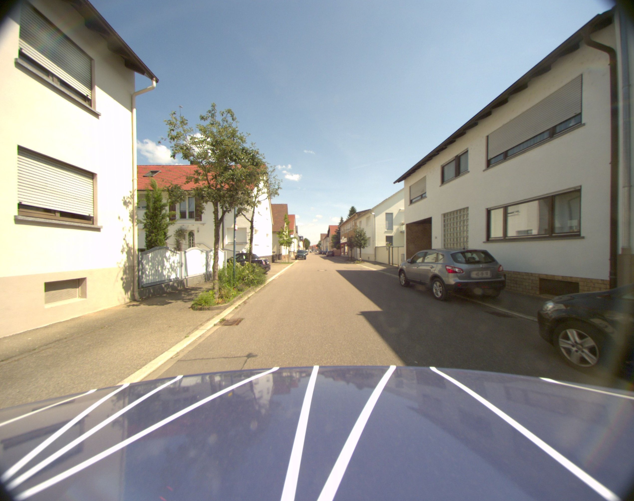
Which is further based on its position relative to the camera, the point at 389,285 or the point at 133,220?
the point at 389,285

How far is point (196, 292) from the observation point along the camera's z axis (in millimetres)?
8853

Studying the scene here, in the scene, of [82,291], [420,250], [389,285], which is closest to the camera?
[82,291]

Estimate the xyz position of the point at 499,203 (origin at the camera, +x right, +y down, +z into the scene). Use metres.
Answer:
(6.50, -1.66, 8.07)

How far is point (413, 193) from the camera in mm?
15154

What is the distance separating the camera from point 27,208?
4187 millimetres

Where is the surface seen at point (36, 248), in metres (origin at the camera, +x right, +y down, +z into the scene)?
(-5.23, -0.04, 4.23)

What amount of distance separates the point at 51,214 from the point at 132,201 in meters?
1.98

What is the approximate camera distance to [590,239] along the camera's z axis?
17.8ft

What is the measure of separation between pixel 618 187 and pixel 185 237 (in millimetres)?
21670

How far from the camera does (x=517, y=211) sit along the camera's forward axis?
26.2ft

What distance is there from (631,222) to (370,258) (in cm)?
2519

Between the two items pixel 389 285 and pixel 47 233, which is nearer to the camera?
pixel 47 233

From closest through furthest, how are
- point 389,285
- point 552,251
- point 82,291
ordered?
point 82,291 < point 552,251 < point 389,285

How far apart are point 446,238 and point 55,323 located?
1402 cm

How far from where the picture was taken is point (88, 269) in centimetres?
523

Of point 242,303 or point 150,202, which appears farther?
point 150,202

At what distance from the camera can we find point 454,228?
10.9 meters

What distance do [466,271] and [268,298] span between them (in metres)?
6.24

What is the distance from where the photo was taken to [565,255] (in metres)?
6.00

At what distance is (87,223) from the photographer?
532cm

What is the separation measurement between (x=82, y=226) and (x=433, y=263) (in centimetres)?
987

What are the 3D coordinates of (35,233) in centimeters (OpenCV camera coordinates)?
(-524, -31, 423)
